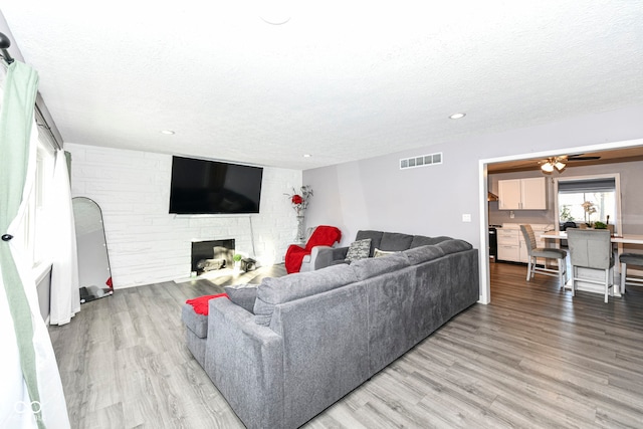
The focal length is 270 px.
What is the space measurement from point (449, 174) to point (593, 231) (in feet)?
7.10

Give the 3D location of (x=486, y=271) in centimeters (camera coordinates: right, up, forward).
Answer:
(233, -81, 382)

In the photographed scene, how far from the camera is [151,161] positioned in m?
4.74

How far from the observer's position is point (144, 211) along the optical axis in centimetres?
466

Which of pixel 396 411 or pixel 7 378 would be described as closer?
pixel 7 378

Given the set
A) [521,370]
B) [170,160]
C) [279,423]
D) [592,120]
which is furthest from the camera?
[170,160]

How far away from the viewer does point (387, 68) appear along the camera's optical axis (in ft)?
6.48

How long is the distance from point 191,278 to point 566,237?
659 cm

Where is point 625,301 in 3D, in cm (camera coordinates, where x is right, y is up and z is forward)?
(424, -122, 379)

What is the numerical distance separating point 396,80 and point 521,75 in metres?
0.96

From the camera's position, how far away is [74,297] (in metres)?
3.44

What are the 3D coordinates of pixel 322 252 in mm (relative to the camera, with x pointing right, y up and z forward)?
(9, -678, 4816)

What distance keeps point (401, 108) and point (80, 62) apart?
2606 millimetres

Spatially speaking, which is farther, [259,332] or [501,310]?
[501,310]

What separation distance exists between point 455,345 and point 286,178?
497 centimetres

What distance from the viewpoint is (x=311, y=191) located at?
650cm

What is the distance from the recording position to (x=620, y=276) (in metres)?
4.49

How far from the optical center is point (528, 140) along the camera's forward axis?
11.2ft

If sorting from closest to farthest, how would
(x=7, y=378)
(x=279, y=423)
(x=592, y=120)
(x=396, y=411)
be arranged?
(x=7, y=378) → (x=279, y=423) → (x=396, y=411) → (x=592, y=120)

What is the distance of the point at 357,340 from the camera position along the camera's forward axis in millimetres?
1968

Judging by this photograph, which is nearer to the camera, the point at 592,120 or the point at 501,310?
the point at 592,120

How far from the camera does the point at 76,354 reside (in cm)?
251

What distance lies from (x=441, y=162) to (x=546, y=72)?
2.18 m
